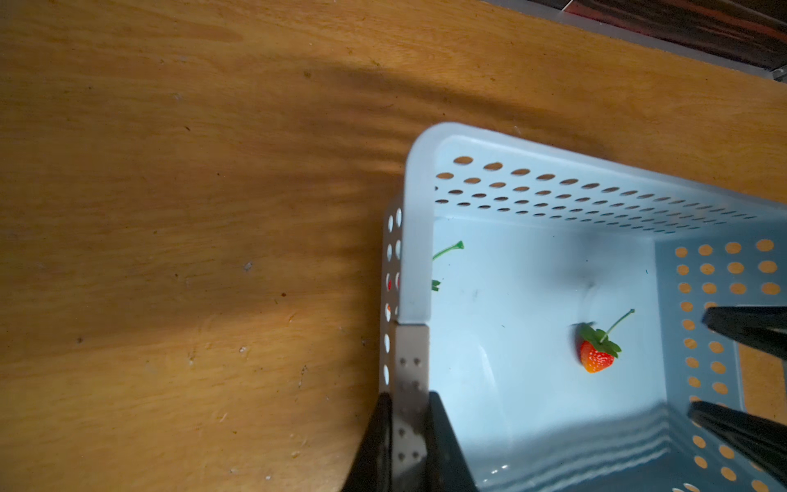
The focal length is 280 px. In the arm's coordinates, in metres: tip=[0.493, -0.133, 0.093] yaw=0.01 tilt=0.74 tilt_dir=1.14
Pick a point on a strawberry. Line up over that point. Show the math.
Strawberry: at (599, 351)
Going straight down, the gripper lands at: (398, 402)
Error right in the image ≈ 0.184 m
Error up in the image ≈ -0.003 m
Image right, in the arm's axes = (cos(yaw), sin(yaw)) = (cos(0.01), sin(0.01)) = (1.000, 0.010)
Image up, in the arm's axes = (-sin(yaw), cos(yaw)) = (-0.010, 1.000)
Move = error right × image right + error up × image up = 0.184 × (1.000, 0.010) + (-0.003) × (-0.010, 1.000) = (0.184, -0.001) m
New position = tip + move = (0.493, -0.133) + (0.184, -0.001) = (0.677, -0.134) m
Length of the move = √(0.184² + (-0.001)²) = 0.184 m
Lined up to begin with (within 0.02 m)? 0.184 ≥ 0.02, so no
